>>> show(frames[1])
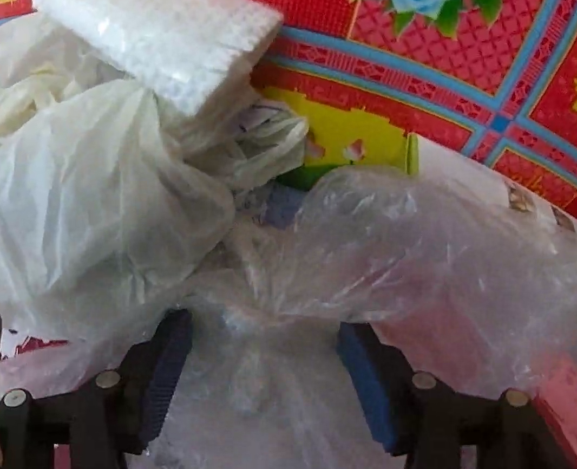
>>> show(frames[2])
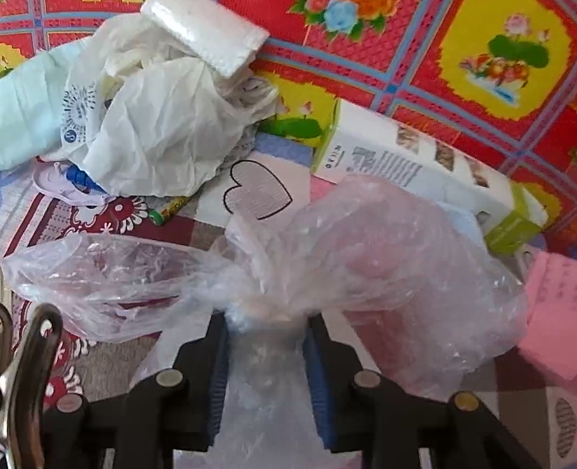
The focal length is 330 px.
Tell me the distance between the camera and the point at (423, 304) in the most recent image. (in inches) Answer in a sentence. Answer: The photo places the point at (423, 304) in the most recent image at a depth of 5.3 inches.
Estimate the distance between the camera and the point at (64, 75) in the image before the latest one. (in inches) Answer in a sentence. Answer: Judging by eye, the point at (64, 75) in the image before the latest one is 3.1 inches from the camera.
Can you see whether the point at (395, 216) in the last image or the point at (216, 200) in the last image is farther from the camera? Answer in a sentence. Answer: Measured from the camera, the farther of the point at (395, 216) in the last image and the point at (216, 200) in the last image is the point at (216, 200) in the last image.
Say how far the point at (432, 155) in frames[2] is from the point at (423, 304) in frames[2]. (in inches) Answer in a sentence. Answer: The real-world distance between the point at (432, 155) in frames[2] and the point at (423, 304) in frames[2] is approximately 5.2 inches.
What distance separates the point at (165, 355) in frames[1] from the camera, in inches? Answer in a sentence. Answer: The range from the camera to the point at (165, 355) in frames[1] is 3.3 inches.
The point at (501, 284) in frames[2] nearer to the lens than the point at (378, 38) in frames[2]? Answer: Yes
